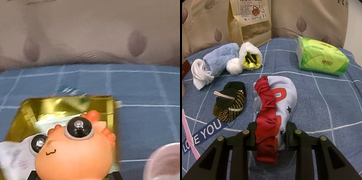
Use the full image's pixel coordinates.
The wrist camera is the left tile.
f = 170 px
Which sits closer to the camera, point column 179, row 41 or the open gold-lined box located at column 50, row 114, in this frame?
It's the open gold-lined box located at column 50, row 114.
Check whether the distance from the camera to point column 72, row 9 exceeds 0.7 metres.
No.
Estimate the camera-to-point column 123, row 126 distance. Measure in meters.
Point column 123, row 126 sits about 0.313 metres away.
